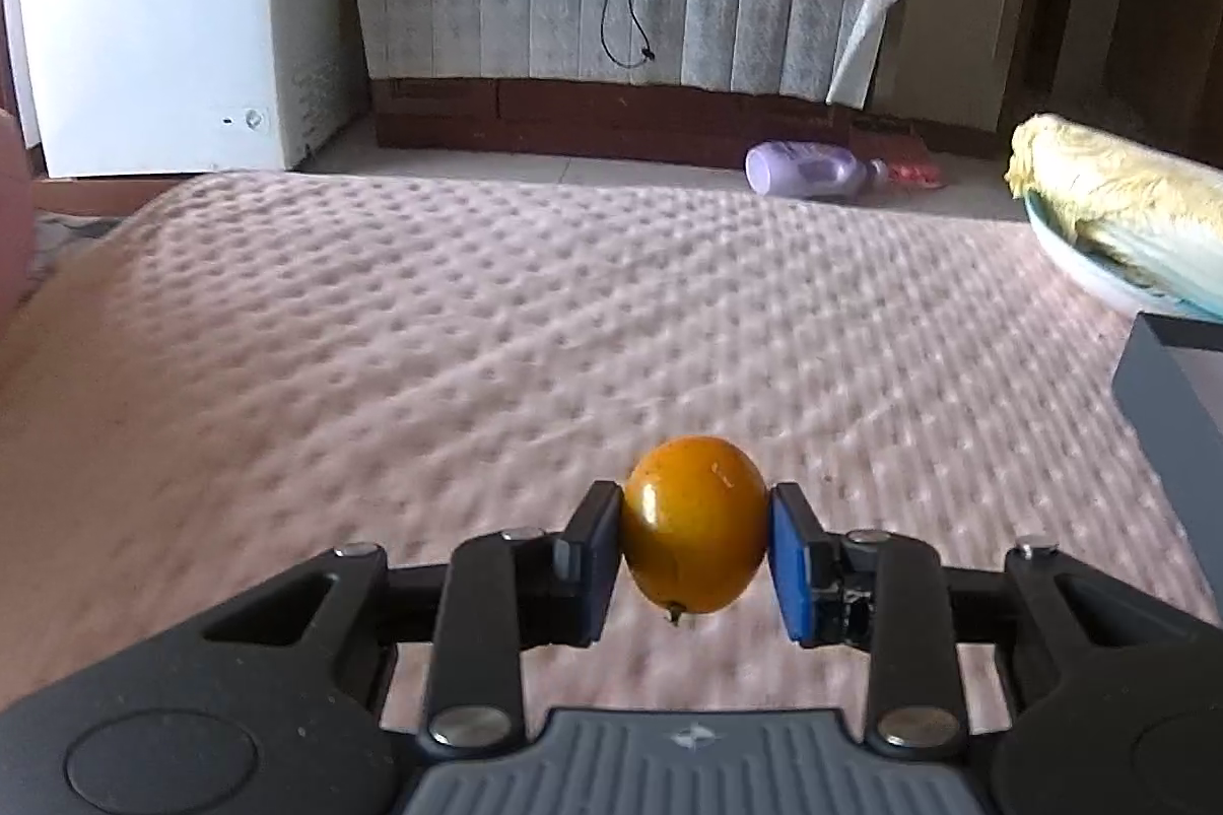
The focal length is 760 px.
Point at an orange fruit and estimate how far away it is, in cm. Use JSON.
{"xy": [694, 523], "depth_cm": 13.5}
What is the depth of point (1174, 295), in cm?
40.3
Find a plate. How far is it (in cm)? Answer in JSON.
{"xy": [1084, 268], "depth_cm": 37.6}
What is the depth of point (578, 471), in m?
0.259
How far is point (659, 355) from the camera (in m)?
0.322
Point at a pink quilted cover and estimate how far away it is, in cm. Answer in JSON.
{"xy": [496, 338], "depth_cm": 32.1}
